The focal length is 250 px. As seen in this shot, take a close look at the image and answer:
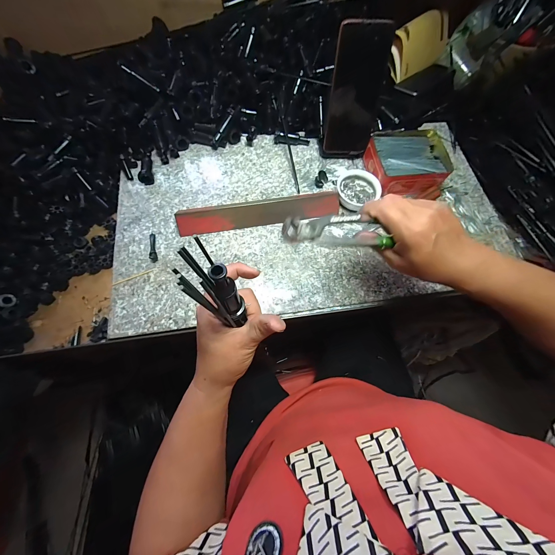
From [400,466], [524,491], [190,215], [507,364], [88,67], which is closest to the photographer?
[524,491]

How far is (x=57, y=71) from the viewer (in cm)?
51.2

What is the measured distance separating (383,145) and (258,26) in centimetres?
31.4

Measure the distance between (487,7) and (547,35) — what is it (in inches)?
5.79

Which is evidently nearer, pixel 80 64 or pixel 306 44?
pixel 306 44

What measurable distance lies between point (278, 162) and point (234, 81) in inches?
6.33

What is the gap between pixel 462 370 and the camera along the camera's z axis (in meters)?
1.114

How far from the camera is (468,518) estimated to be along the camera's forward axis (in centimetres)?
15.5

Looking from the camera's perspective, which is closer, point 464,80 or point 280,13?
point 280,13

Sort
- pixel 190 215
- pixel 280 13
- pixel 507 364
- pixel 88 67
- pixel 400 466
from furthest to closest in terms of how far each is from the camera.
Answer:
1. pixel 507 364
2. pixel 88 67
3. pixel 280 13
4. pixel 190 215
5. pixel 400 466

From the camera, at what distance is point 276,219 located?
0.417m

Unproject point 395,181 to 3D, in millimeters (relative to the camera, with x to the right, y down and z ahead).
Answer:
(198, -160, 422)

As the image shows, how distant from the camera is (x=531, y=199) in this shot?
17.69 inches

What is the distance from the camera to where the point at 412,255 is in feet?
0.854

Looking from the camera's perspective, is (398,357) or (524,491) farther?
(398,357)

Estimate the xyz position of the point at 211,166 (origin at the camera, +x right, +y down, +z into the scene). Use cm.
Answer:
(-11.9, -20.2, 45.7)

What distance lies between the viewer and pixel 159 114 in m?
0.440

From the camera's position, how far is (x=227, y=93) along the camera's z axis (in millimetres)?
447

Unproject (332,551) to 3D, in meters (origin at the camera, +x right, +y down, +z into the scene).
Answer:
(0.034, 0.172, 0.158)

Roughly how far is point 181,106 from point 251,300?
39.2 centimetres

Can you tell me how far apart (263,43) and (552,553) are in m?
0.673

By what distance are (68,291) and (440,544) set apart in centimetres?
49.8

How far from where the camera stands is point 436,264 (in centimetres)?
25.8
